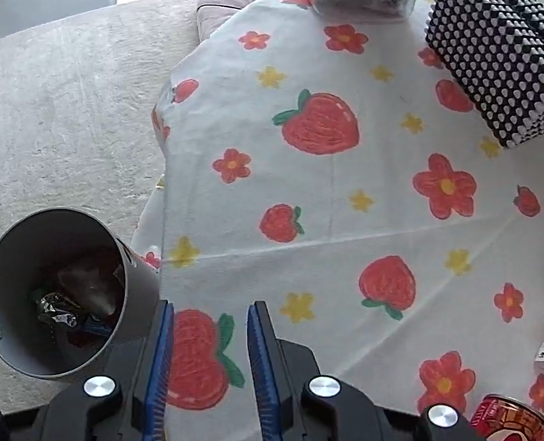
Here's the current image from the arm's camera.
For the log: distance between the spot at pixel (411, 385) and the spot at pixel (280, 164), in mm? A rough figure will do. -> I'd say 220 mm.
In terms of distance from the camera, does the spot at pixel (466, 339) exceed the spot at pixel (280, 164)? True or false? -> False
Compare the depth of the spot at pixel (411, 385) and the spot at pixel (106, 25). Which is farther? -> The spot at pixel (106, 25) is the farther one.
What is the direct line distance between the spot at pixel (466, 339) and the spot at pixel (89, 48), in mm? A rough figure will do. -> My estimate is 1139 mm.
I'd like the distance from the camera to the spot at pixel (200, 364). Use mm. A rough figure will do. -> 281 mm from the camera.
